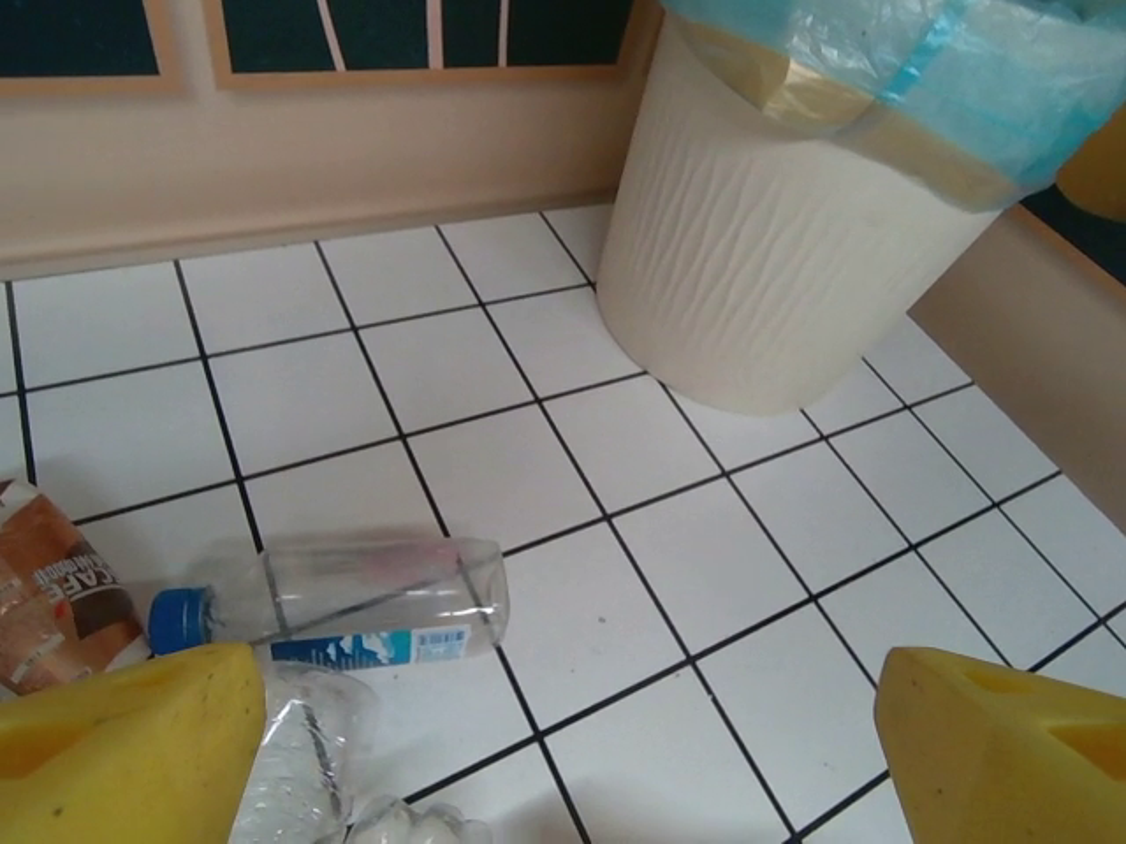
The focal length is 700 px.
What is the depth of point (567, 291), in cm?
57.1
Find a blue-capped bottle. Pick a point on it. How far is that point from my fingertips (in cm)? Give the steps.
Where the fingertips would meet: pixel (570, 679), depth ≈ 9.4 cm
Blue-capped bottle: pixel (342, 605), depth ≈ 37.1 cm
Ahead = object depth − fingertip depth = 37.1 − 9.4 = 27.7 cm
Right of the fingertips ≈ -11.8 cm
Down from the fingertips ≈ 6.2 cm
Straight-line distance = √(ahead² + right² + down²) = √(27.7² + (-11.8)² + 6.2²) = 30.7 cm
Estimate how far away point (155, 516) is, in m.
0.381
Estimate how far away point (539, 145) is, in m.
0.621
